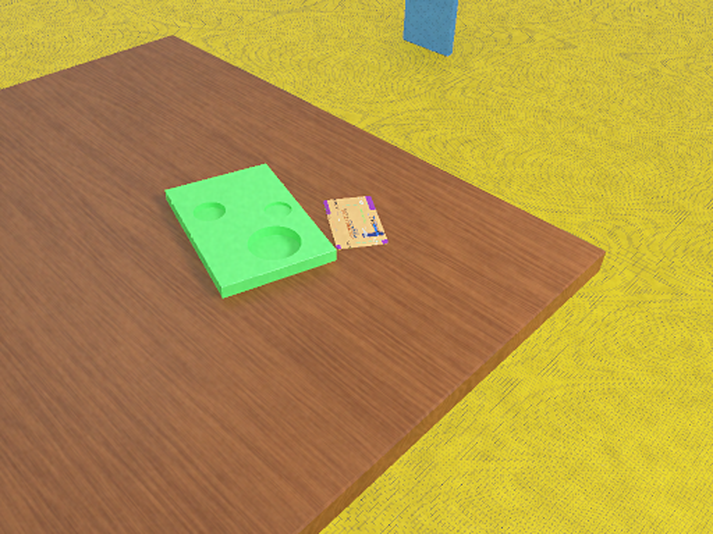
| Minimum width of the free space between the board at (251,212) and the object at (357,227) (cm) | 0.9 |
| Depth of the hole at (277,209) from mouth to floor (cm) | 0.4 |
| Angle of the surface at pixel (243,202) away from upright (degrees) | 90 |
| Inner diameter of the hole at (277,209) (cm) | 2.9 |
